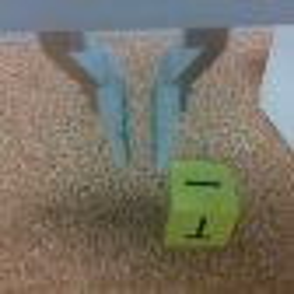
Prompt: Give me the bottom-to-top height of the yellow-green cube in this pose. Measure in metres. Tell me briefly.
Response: I'd say 0.036 m.

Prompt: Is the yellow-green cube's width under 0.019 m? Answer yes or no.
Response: no

